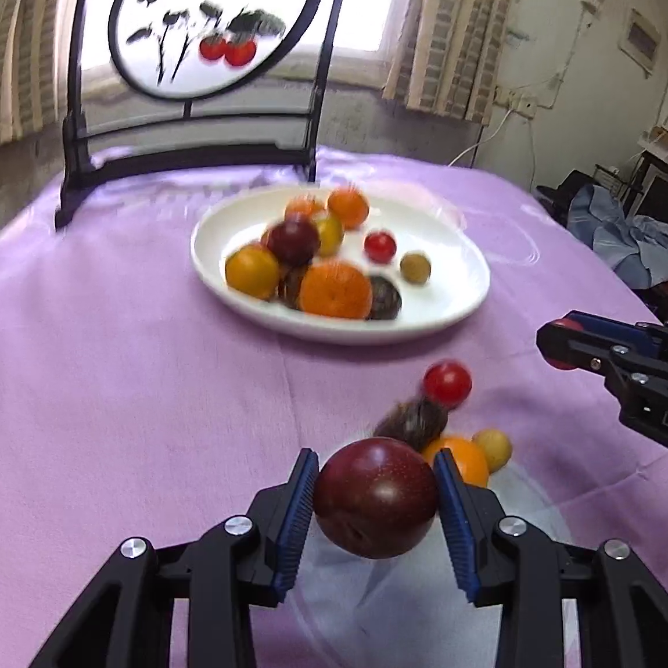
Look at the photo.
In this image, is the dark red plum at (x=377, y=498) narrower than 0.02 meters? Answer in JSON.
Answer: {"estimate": false}
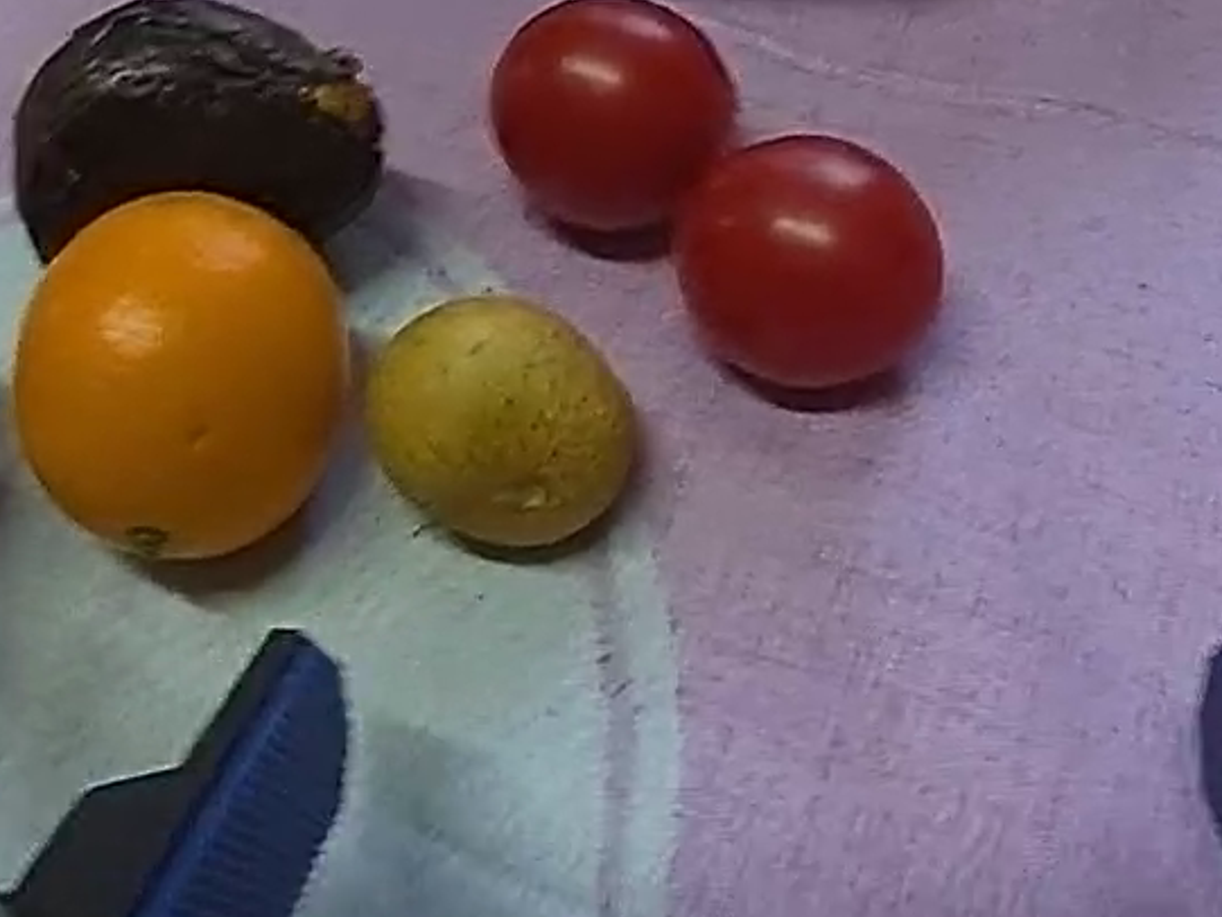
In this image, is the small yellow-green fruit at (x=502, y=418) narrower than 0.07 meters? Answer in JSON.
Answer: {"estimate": true}
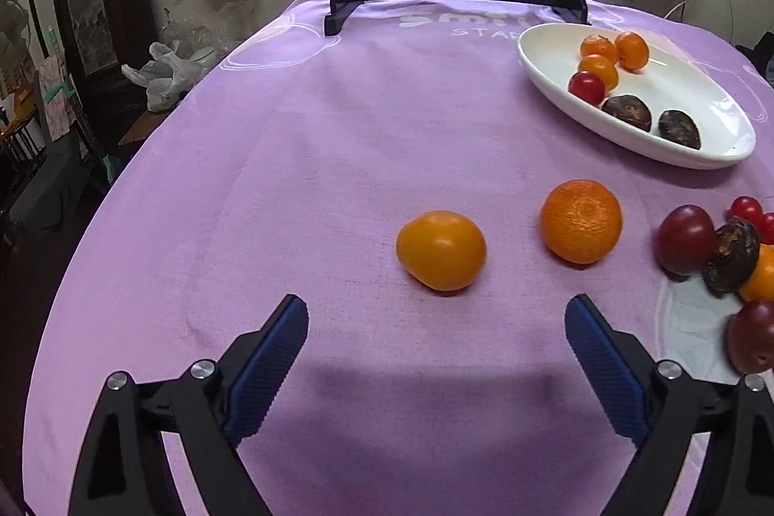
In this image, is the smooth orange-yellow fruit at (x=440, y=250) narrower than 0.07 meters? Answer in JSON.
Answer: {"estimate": true}
